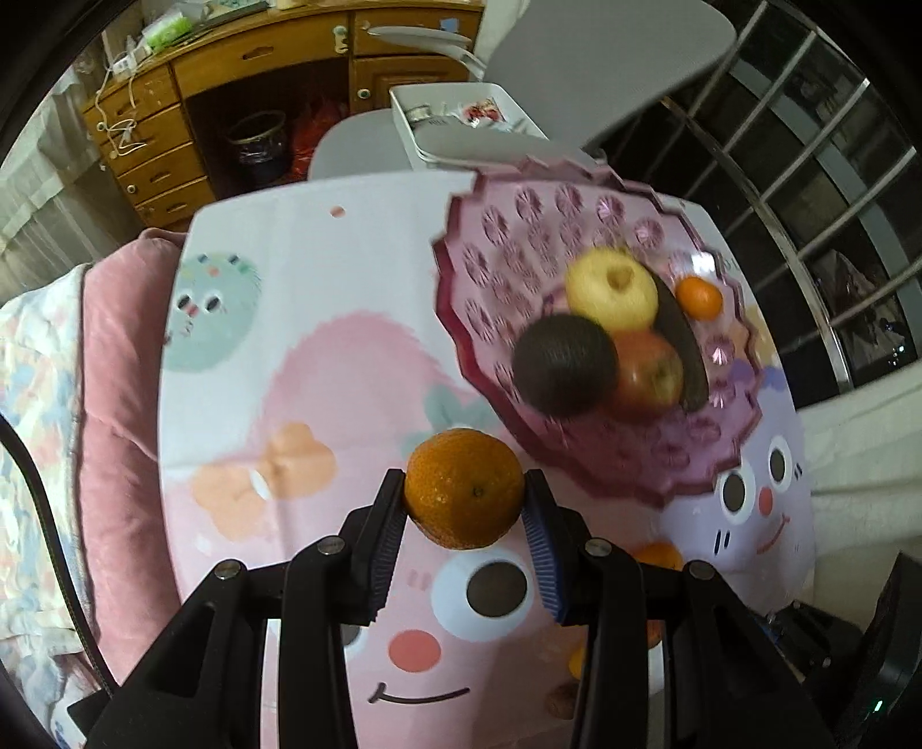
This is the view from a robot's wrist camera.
Work out how far the small orange located at <465, 482> is from the avocado located at <565, 360>. In centimeters, please. Answer in a sentence. Answer: The distance separating the small orange located at <465, 482> and the avocado located at <565, 360> is roughly 8 centimeters.
To grasp the small orange located at <465, 482>, what opening width is needed? In centimeters, please. Answer in a sentence. Answer: The span of the small orange located at <465, 482> from edge to edge is 4 centimeters.
the depth at the small orange located at <465, 482>? In centimeters, please. Answer in a sentence. Answer: The range from the camera to the small orange located at <465, 482> is 10 centimeters.
Which is further into the scene, the pink scalloped plate or the red apple located at <648, 388>? Answer in a sentence. Answer: Seen from the camera, of the pink scalloped plate and the red apple located at <648, 388> the further one is the pink scalloped plate.
